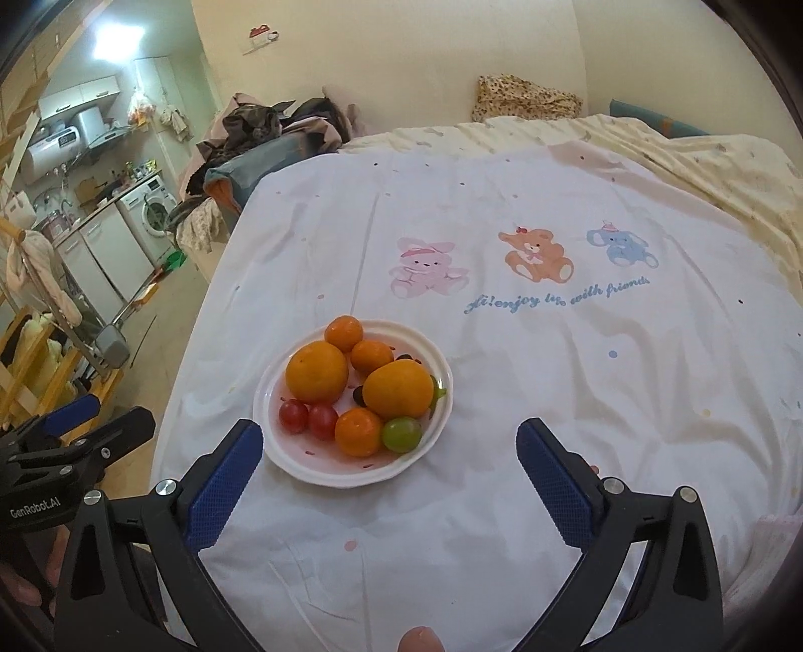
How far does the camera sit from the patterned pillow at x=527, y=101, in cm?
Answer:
Roughly 114 cm.
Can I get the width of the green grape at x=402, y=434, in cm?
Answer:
Approximately 3 cm.
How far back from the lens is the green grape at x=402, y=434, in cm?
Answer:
I'd estimate 23 cm.
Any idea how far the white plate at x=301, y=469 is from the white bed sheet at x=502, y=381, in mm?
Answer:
It's about 198 mm.
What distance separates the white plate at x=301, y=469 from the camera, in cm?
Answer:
Close to 24 cm.
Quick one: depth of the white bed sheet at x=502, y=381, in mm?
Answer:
Approximately 279 mm.
